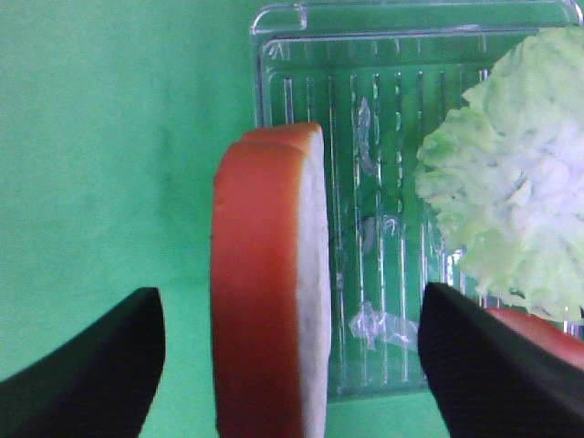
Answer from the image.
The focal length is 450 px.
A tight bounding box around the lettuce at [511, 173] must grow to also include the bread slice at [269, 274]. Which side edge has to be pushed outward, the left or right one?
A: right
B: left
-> B
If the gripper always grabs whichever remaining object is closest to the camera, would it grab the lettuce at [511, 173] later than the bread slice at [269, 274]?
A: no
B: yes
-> B
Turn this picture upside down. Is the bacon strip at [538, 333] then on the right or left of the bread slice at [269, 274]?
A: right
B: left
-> B
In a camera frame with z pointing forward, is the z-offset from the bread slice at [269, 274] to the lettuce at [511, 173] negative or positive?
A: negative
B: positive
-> B
